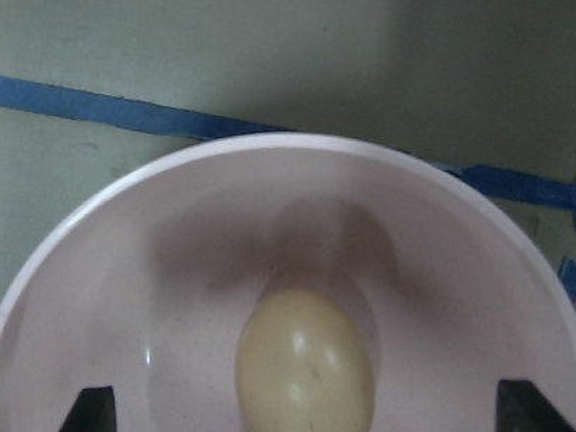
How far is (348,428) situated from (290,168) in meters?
0.080

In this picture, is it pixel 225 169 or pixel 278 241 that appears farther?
pixel 278 241

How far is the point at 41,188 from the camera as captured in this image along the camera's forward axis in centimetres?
21.3

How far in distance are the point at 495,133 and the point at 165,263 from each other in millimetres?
116

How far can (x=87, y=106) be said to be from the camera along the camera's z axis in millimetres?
207

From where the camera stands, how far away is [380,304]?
215 mm

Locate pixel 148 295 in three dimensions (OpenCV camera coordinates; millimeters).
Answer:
(-44, 25, 207)

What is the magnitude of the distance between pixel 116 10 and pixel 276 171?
0.079m

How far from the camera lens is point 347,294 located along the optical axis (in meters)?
0.217

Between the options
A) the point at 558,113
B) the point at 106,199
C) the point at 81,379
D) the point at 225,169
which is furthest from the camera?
the point at 558,113

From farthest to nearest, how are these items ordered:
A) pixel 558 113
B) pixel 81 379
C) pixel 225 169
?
pixel 558 113
pixel 81 379
pixel 225 169

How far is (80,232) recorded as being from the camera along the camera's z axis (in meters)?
0.155

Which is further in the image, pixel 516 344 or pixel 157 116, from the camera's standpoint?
pixel 157 116

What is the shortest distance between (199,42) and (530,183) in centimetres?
12.0

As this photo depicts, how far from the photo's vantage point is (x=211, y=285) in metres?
0.213

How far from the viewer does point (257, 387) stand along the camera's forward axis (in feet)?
0.645

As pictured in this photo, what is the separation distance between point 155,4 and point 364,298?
0.382 ft

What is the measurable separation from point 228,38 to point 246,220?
0.059m

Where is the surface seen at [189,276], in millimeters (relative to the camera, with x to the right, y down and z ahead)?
(-32, 19, 209)

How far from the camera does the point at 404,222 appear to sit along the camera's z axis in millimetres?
185

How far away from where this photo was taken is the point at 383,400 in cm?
22.0

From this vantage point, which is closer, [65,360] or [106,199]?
[106,199]

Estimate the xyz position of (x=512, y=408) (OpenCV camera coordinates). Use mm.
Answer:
(48, 41, 144)
